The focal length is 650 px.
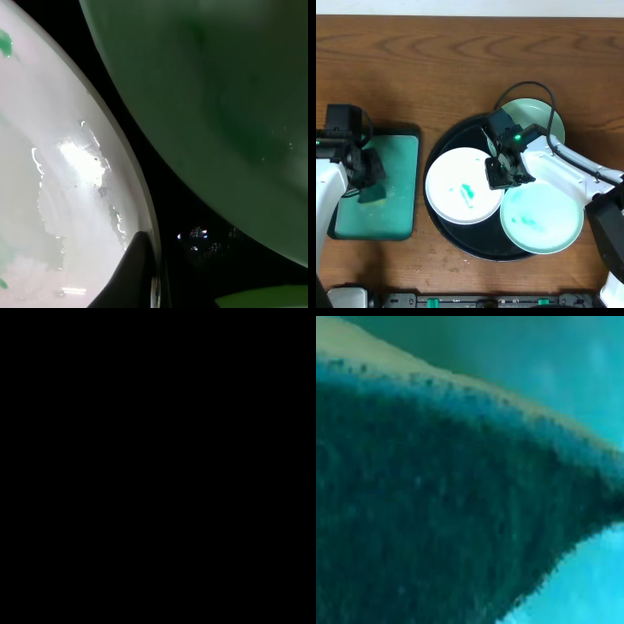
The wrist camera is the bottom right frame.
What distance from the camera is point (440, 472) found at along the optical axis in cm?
7.9

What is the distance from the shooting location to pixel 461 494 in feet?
0.261

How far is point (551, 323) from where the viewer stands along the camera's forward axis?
15.9 centimetres

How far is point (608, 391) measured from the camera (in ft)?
0.544

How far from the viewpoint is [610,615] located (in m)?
0.181

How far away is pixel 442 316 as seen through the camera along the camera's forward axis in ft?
0.507

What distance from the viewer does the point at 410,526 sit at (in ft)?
0.258

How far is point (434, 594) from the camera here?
3.17 inches

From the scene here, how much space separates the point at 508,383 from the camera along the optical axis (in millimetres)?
161
